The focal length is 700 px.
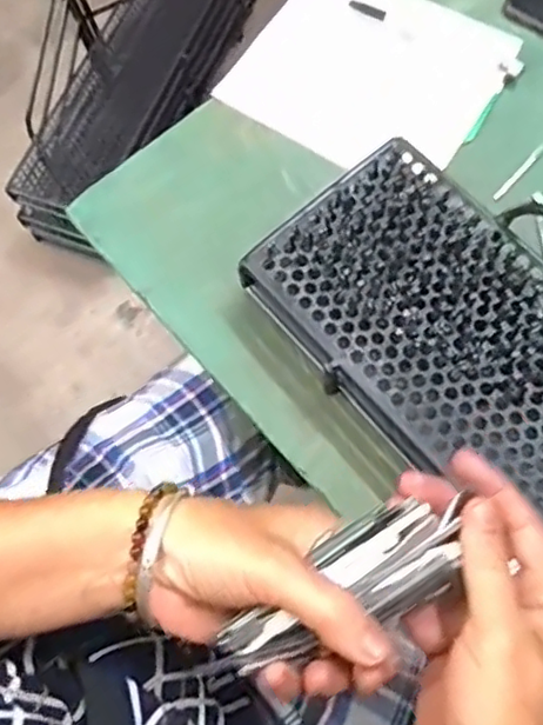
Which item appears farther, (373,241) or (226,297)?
(226,297)

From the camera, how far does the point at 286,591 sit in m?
0.295

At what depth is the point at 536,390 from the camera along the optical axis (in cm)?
40.1

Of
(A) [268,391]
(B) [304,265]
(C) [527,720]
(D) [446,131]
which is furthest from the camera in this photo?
(D) [446,131]

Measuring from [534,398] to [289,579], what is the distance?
19.1 cm

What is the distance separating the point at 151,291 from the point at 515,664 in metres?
0.351

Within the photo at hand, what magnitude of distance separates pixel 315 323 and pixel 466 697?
0.218 metres

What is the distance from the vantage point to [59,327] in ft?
3.927

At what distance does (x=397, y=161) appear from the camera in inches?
17.79

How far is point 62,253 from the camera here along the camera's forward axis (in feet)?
3.982

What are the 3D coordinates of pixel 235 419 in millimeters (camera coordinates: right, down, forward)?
(-27, 43, 555)

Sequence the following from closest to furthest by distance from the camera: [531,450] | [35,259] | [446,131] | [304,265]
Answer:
1. [531,450]
2. [304,265]
3. [446,131]
4. [35,259]

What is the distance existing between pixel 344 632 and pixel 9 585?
0.481 ft

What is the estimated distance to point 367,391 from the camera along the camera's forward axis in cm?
41.4

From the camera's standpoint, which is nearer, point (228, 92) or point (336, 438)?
point (336, 438)

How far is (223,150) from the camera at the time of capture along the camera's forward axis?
553 millimetres

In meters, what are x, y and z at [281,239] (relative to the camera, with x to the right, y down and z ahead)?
(0.007, -0.079, 0.443)

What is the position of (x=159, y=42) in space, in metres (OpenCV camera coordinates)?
(-0.185, -0.527, 1.122)

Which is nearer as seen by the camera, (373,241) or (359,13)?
(373,241)

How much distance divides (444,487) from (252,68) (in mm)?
401

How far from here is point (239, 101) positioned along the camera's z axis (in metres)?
0.571

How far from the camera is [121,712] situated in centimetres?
38.2

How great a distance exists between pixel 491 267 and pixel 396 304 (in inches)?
2.54
